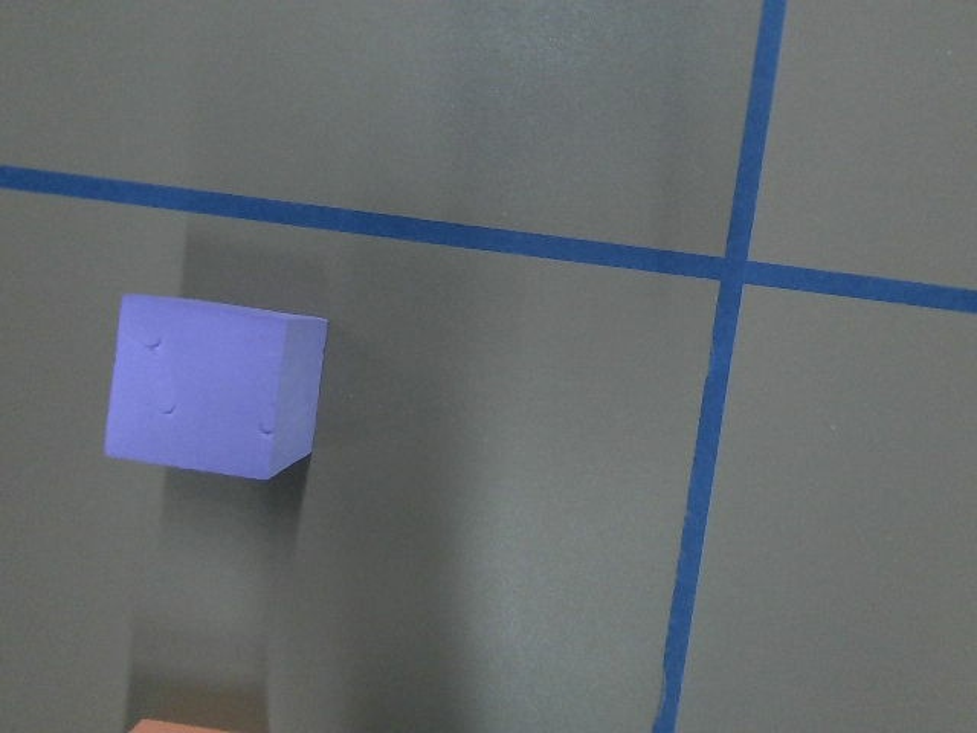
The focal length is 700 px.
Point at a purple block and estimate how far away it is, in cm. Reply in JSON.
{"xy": [216, 381], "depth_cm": 25.5}
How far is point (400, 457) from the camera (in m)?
0.32
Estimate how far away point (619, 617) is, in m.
0.32
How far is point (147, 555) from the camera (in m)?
0.32
